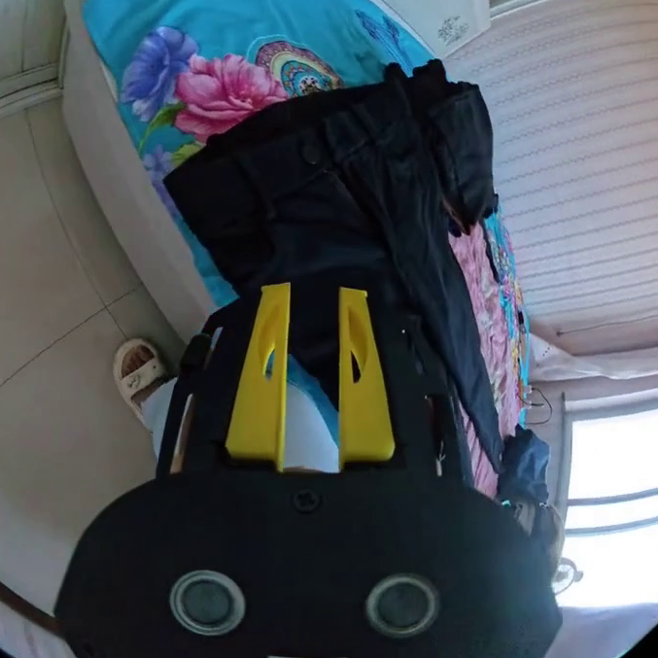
pixel (x=492, y=230) or pixel (x=219, y=190) nearer to camera
Answer in a sentence. Pixel (x=219, y=190) is the nearer one.
Compute the depth of pixel (x=197, y=57) in camera coordinates. Tell me briefly. About 0.203 m from the camera.
Which has the larger depth value, pixel (x=432, y=288) or pixel (x=533, y=346)? Tell me briefly. Probably pixel (x=533, y=346).
Give the depth of pixel (x=379, y=272) relative to the camera. Tell me briefly. Roughly 0.386 m from the viewpoint.
Checking: how far is pixel (x=254, y=58) from my camera right now? Tell me briefly. Approximately 0.253 m.
How much is the distance from pixel (x=254, y=58) to pixel (x=197, y=57)? Tell me briefly. Approximately 0.090 m.
